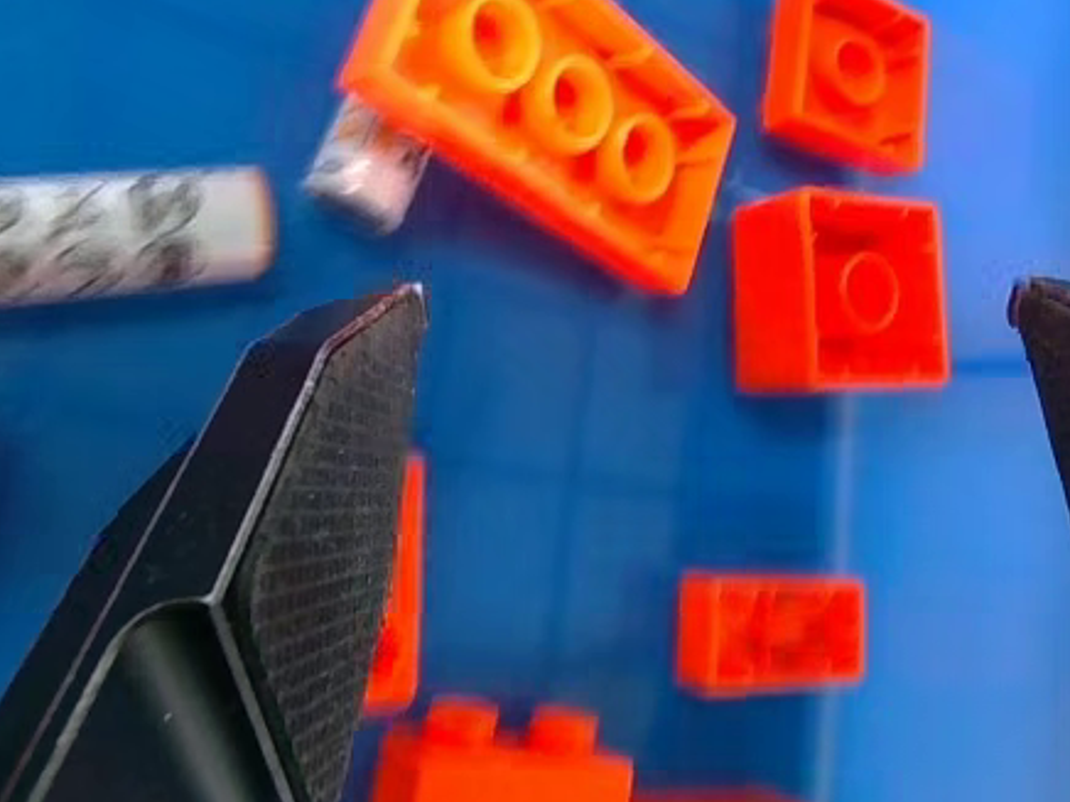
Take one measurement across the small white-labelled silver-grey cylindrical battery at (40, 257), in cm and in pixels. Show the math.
Real span ≈ 1.5 cm
Edge pixels: (37, 176), (42, 301)
Span in the image = √((42 - 37)² + (301 - 176)²) = 125 px
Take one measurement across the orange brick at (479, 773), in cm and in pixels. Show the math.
Real span ≈ 3.5 cm
Edge pixels: (376, 773), (631, 773)
Span in the image = 631 - 376 = 255 px
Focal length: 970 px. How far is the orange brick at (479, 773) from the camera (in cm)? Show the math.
Depth = focal length · real span / span in the image = 970 · 3.5 / 255 = 13.3 cm
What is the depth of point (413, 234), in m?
0.15
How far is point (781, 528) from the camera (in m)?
0.17
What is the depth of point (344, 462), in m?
0.08
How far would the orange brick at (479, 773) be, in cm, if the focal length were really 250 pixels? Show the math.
Depth = focal length · real span / span in the image = 250 · 3.5 / 255 = 3.4 cm
